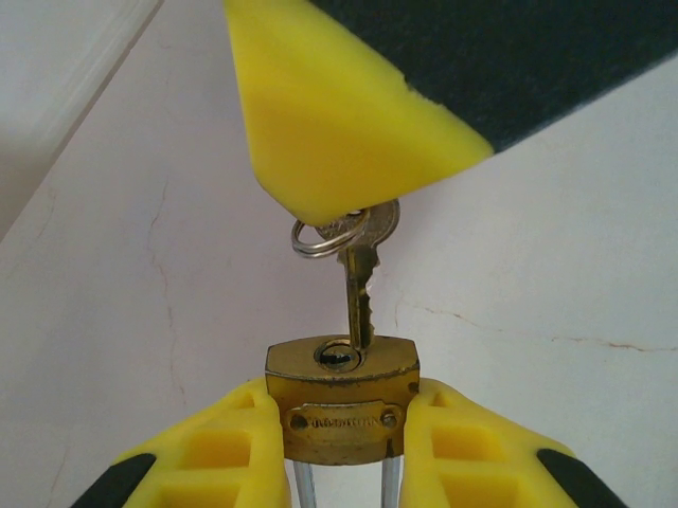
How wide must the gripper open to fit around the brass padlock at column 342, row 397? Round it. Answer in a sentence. To fit around the brass padlock at column 342, row 397, the fingers should spread 1 in.
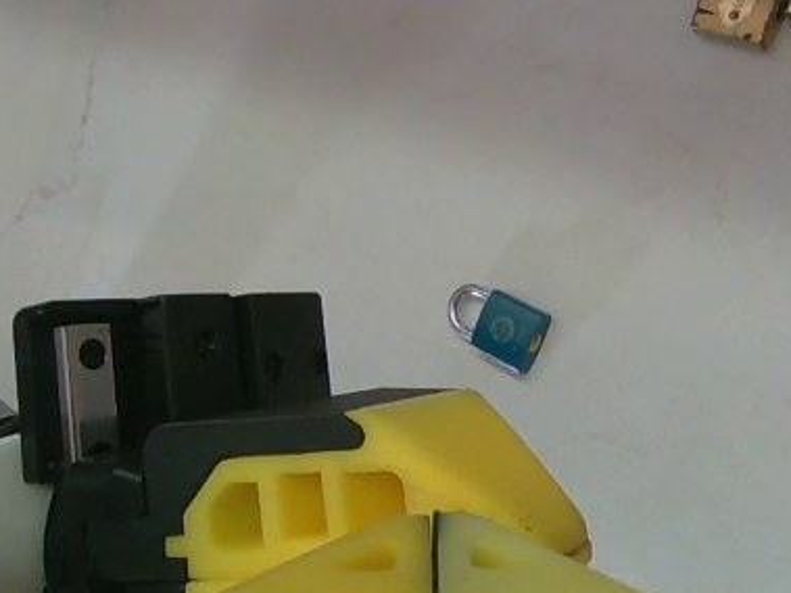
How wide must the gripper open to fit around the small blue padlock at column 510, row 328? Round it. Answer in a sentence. To fit around the small blue padlock at column 510, row 328, the fingers should spread 1 in.
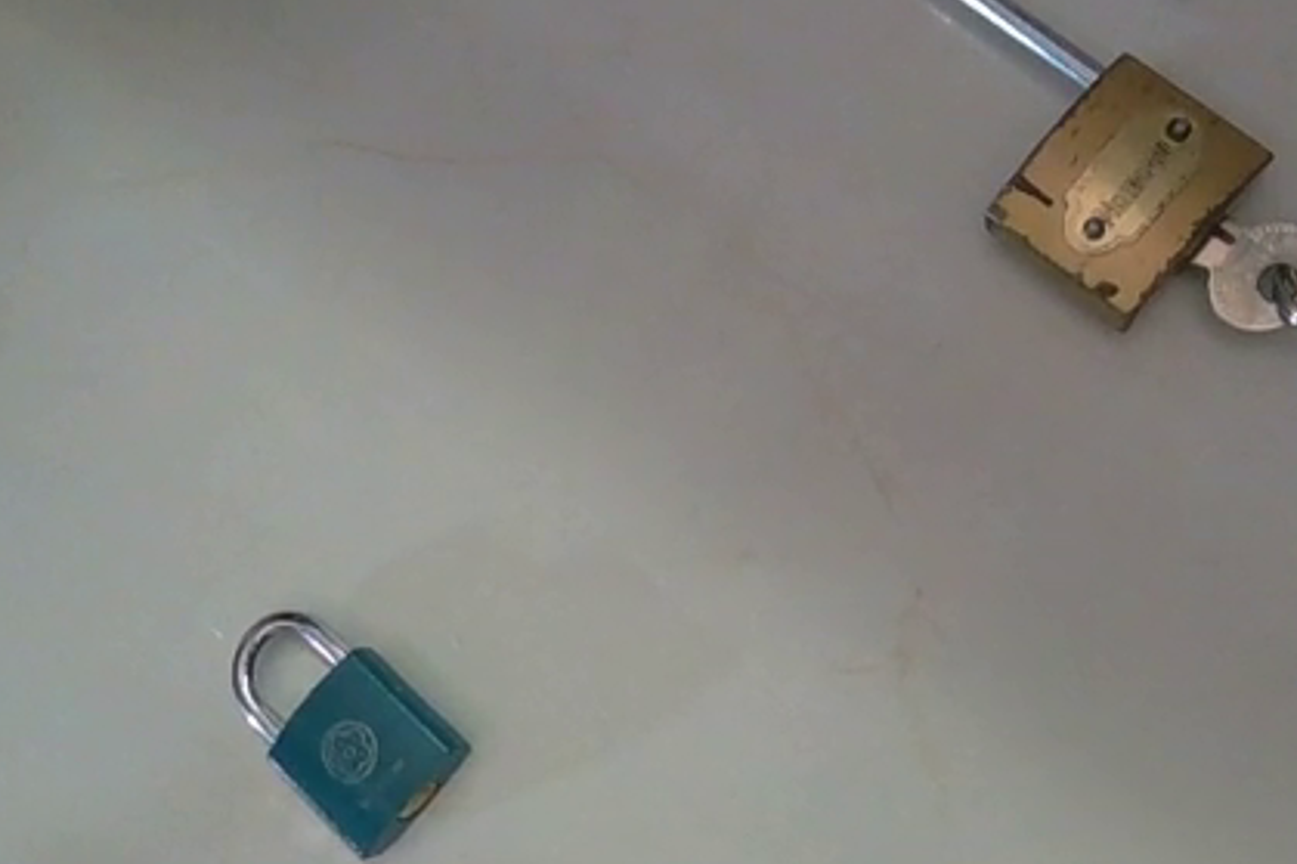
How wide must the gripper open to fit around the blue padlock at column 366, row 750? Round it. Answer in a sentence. To fit around the blue padlock at column 366, row 750, the fingers should spread 1 in.
